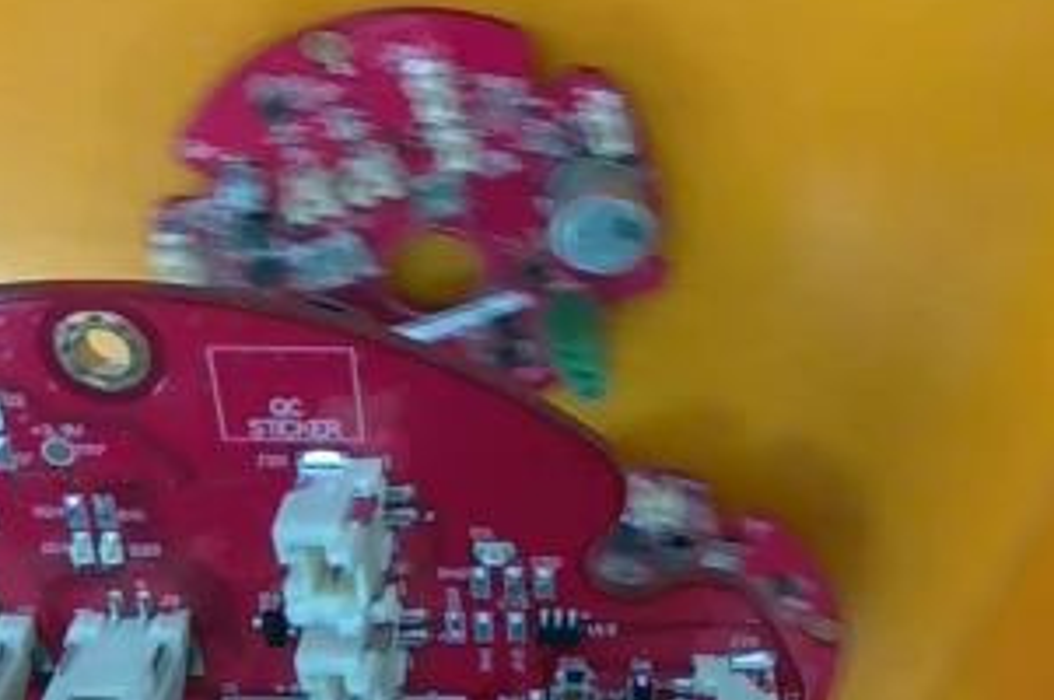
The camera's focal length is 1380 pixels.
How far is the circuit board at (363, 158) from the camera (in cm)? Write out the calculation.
True size ≈ 8.4 cm
Endpoints: (196, 110), (660, 245)
Apparent size = √((660 − 196)² + (245 − 110)²) = 483 px
Distance = focal length × true size ÷ apparent size = 1380 × 8.4 ÷ 483 = 24.0 cm
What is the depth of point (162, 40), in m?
0.246
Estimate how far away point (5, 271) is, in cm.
26.2
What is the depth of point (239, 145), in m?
0.242
